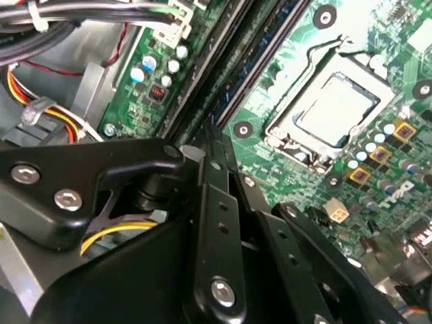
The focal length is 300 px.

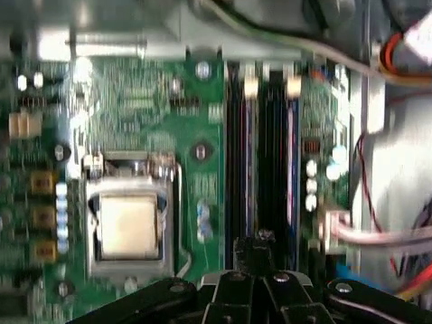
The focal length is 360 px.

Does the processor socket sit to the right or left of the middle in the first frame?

Right.

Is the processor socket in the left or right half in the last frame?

Left.

